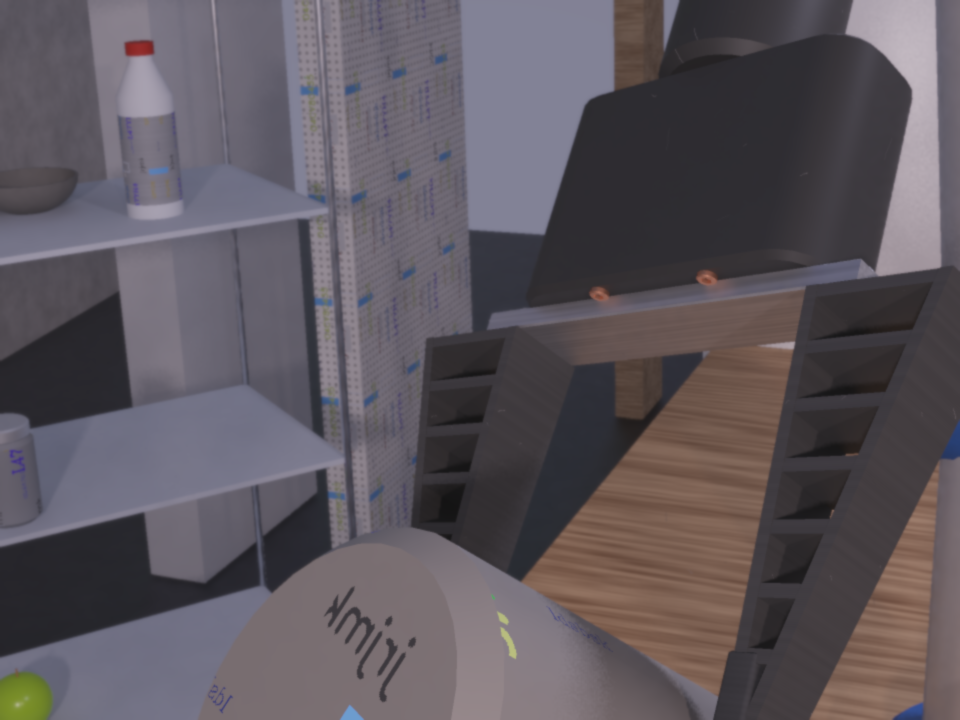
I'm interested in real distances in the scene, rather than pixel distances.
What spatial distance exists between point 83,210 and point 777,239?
1437 millimetres

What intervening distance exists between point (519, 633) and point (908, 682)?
50.3 cm

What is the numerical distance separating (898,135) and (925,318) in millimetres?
74

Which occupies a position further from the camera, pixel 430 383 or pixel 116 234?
pixel 116 234

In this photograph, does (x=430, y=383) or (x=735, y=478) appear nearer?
(x=430, y=383)

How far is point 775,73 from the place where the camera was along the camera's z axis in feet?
1.230

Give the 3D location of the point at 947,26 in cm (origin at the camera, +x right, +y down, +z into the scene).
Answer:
(15.2, -10.9, 50.0)

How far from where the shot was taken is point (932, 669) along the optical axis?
2.001ft

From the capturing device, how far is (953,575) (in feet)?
1.929

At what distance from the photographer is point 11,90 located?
403.5 centimetres

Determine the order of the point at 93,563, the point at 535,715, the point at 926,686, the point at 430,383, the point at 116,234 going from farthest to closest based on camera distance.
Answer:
the point at 93,563, the point at 116,234, the point at 926,686, the point at 430,383, the point at 535,715

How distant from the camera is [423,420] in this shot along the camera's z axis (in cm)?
41.7

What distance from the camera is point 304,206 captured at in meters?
1.670

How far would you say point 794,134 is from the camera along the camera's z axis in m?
0.360

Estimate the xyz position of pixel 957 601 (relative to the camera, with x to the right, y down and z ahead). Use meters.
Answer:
(0.184, 0.093, 0.589)

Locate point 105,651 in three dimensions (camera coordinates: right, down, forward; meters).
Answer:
(-0.474, 0.369, 1.941)

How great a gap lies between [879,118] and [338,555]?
0.167 meters

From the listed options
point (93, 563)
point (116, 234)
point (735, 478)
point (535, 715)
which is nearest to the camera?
point (535, 715)

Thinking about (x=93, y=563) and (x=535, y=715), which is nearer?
(x=535, y=715)

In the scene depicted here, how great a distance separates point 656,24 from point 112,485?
1.967 m

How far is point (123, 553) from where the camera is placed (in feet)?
9.536

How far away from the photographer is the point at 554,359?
41.6 centimetres

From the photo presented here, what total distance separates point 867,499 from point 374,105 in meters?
1.916
